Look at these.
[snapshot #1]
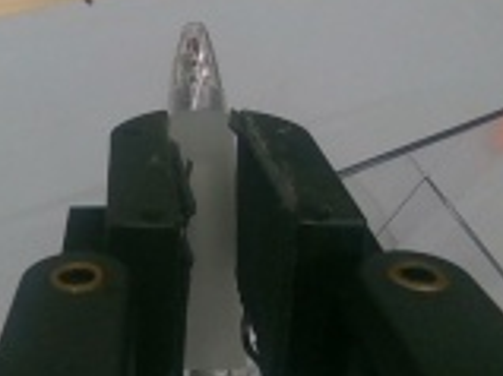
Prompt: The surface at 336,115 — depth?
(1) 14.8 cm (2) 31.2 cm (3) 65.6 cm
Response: 2

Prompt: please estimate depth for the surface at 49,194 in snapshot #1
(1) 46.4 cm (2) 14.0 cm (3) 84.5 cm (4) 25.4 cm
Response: 4

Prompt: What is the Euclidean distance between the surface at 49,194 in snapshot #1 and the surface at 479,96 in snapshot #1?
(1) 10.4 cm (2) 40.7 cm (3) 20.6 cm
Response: 3

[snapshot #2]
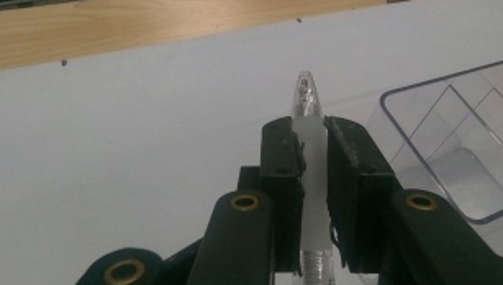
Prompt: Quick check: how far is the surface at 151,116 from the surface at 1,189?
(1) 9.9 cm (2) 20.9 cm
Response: 1

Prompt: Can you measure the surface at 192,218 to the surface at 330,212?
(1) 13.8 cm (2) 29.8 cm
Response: 1

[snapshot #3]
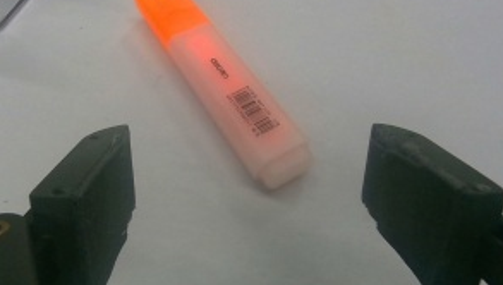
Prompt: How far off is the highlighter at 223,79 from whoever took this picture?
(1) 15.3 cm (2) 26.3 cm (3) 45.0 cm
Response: 1

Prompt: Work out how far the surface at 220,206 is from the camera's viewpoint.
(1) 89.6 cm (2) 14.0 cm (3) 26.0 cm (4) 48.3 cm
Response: 2

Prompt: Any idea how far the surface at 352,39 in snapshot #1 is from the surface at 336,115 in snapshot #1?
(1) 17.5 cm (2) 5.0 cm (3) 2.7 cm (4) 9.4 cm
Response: 2

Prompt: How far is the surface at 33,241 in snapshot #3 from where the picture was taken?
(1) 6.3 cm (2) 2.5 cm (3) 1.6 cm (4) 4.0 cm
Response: 1

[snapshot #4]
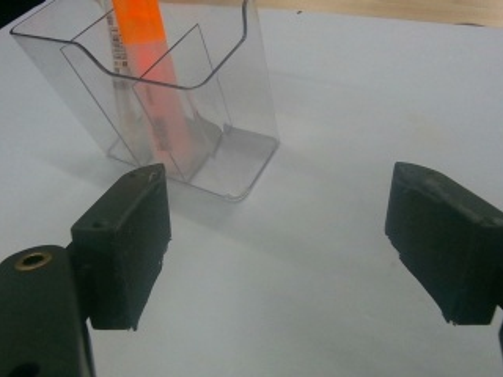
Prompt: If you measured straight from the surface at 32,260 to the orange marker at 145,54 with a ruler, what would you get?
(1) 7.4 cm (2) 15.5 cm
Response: 2

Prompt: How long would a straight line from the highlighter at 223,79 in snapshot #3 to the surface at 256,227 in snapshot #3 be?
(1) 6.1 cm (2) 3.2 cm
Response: 1

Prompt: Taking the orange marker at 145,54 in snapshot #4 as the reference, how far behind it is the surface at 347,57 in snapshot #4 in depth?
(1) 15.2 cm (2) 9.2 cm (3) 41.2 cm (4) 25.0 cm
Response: 2

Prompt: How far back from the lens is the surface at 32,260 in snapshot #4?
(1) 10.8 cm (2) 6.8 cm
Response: 2

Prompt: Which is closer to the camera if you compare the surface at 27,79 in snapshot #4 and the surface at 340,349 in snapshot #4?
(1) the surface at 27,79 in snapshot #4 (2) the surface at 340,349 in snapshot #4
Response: 2

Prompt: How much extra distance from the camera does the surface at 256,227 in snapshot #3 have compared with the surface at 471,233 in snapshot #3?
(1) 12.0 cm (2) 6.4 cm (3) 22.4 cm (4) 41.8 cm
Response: 2

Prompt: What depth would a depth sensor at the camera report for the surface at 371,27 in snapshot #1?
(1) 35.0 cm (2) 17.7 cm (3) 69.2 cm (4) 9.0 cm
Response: 1

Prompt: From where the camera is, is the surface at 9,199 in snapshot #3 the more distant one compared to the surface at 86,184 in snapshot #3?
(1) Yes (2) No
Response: 1

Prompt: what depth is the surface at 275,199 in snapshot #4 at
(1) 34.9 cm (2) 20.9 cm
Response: 2

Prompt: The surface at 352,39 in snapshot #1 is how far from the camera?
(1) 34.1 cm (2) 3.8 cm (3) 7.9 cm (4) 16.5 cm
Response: 1

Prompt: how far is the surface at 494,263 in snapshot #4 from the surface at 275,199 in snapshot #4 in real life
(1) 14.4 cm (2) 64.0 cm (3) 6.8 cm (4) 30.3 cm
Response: 1

